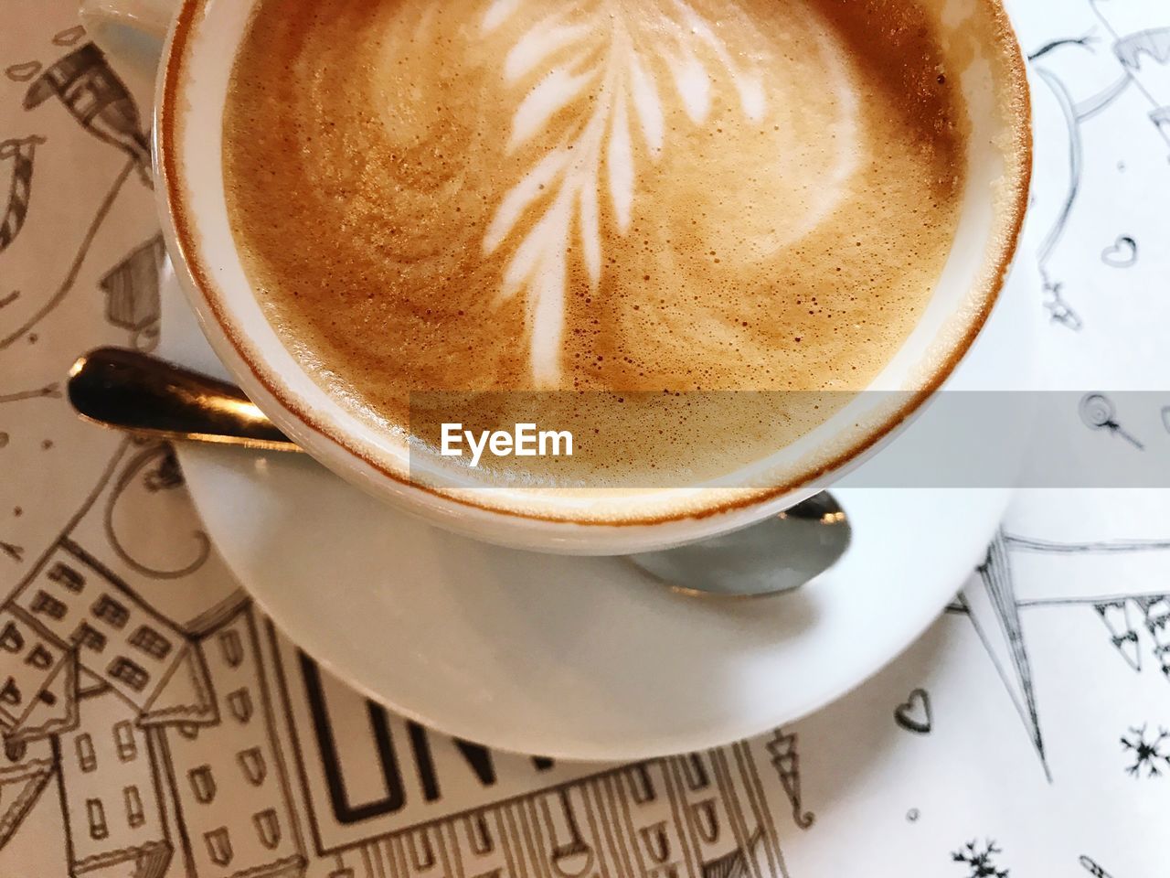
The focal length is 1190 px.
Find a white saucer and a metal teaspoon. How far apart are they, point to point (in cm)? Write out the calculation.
White saucer: pixel (588, 610), depth ~ 19.5 cm
Metal teaspoon: pixel (242, 424), depth ~ 19.7 cm
Offset across the image ~ 6.5 cm
Depth offset = 19.7 - 19.5 = 0.2 cm
Distance = sqrt(offset across the image**2 + depth offset**2) = sqrt(6.5**2 + 0.2**2) = 6.5 cm
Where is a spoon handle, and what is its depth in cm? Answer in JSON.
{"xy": [166, 401], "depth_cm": 19.9}
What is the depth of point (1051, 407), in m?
0.223
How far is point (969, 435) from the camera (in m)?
0.203
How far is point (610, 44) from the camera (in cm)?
19.4
